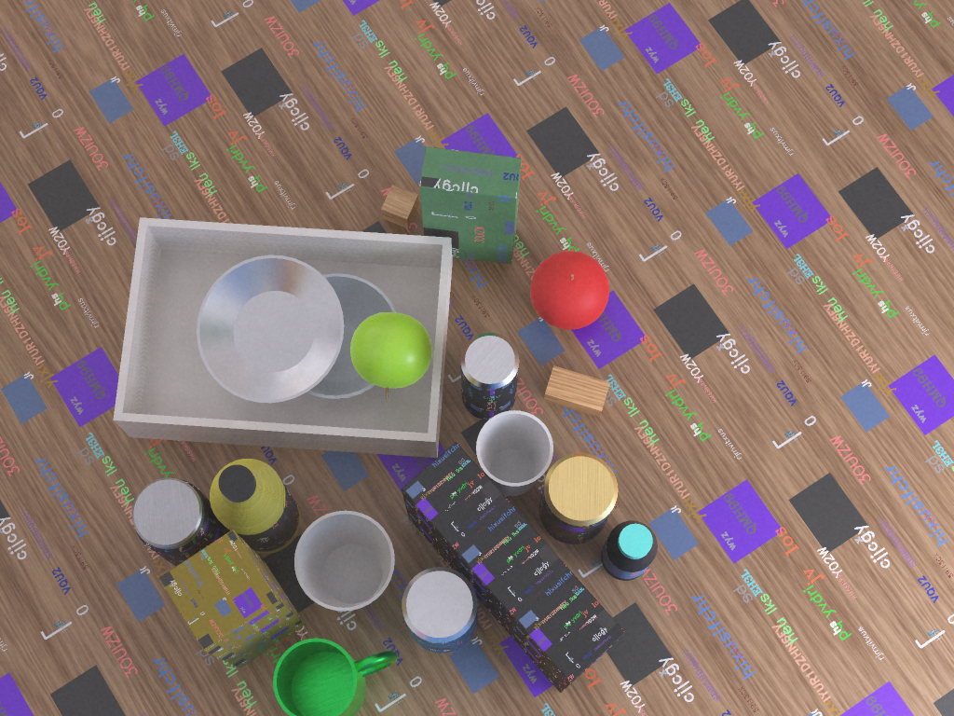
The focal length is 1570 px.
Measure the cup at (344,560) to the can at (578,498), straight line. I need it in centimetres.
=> Just about 25 cm.
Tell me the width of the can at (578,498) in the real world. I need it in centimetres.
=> It's about 6 cm across.
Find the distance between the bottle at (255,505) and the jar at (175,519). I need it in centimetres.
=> Just about 8 cm.
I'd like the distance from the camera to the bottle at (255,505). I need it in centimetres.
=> I'd say 135 cm.
